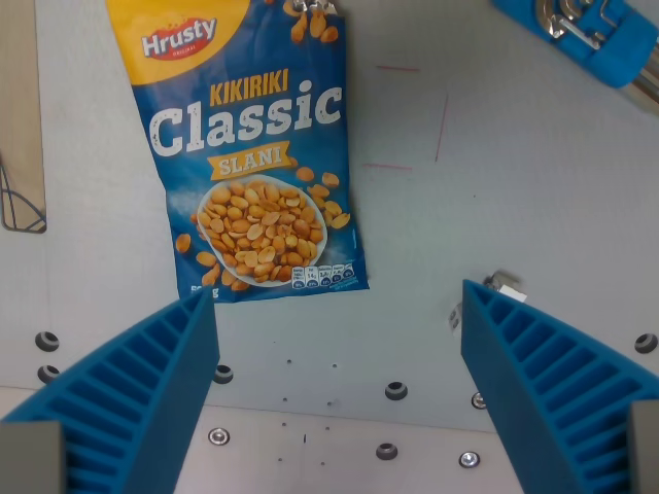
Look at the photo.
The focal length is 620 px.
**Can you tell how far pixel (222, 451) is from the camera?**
52.6cm

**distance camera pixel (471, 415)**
51.5cm

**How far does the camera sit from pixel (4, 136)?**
42.5cm

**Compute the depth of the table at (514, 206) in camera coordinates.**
44.3cm

